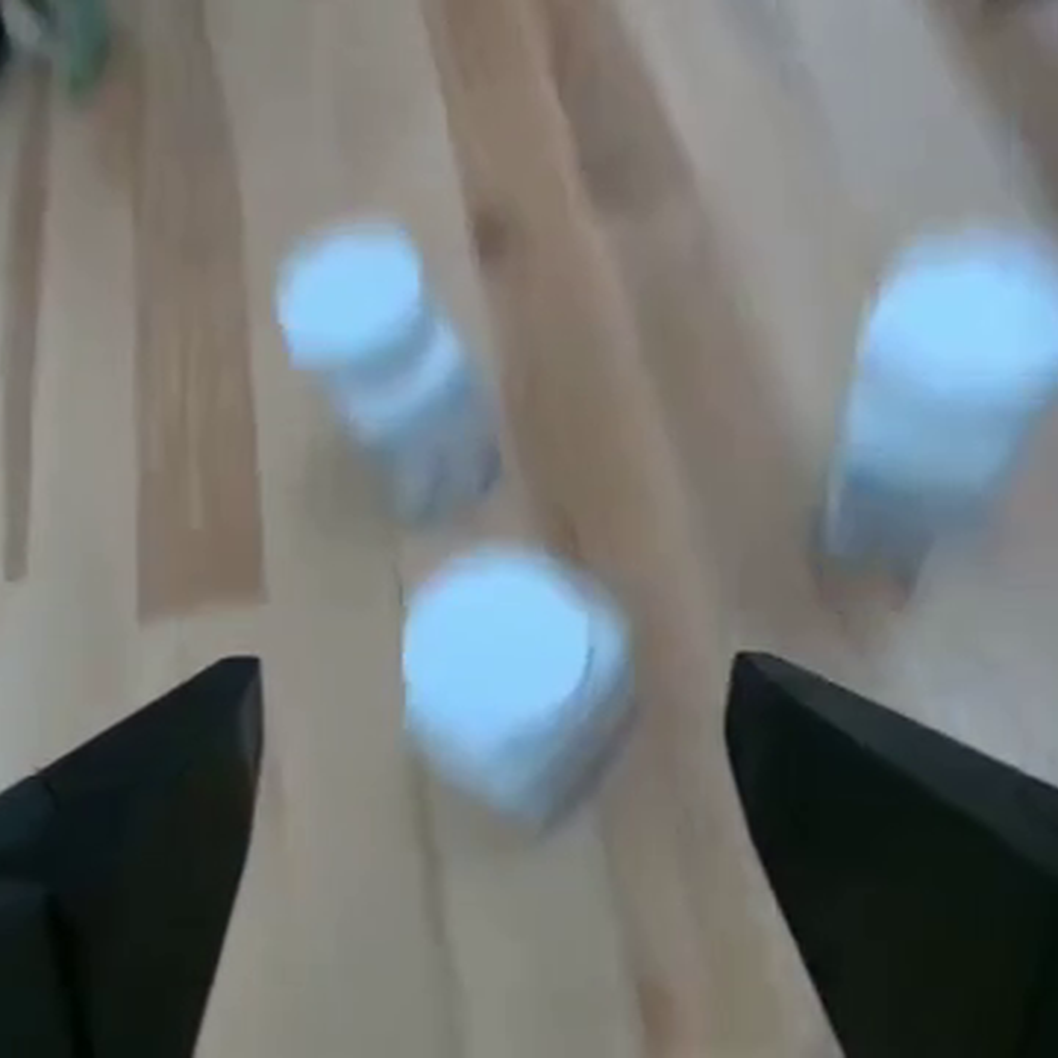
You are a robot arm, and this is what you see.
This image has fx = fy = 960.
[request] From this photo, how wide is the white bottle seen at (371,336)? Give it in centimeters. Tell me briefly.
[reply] The white bottle seen at (371,336) is roughly 3.7 cm across.
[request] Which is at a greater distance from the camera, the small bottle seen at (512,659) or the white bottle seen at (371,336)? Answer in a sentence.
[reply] Comparing the small bottle seen at (512,659) with the white bottle seen at (371,336), the object at greater depth is the white bottle.
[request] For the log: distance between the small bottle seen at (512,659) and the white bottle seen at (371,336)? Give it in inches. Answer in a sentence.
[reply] Going straight from the small bottle seen at (512,659) to the white bottle seen at (371,336) covers 3.6 in.
